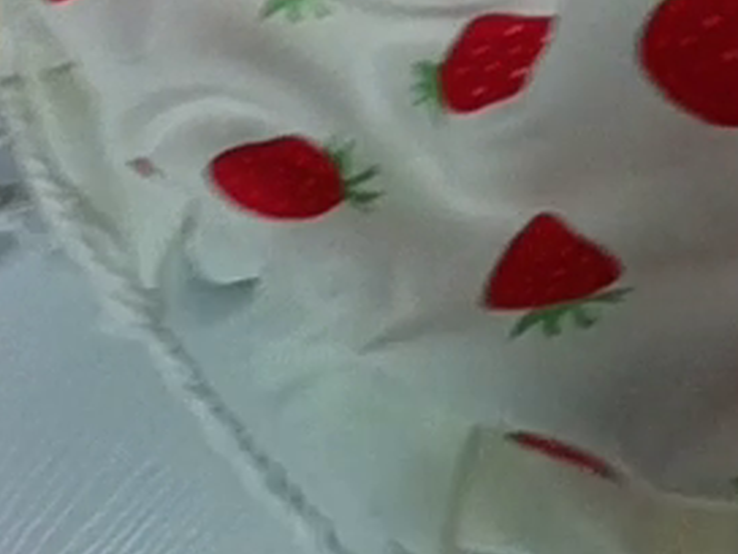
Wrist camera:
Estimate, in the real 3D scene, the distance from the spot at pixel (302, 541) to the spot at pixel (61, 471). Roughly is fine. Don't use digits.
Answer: Seventy-one millimetres
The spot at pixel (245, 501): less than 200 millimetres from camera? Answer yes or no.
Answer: No
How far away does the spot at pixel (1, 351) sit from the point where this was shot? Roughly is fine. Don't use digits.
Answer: Two hundred fifty-eight millimetres
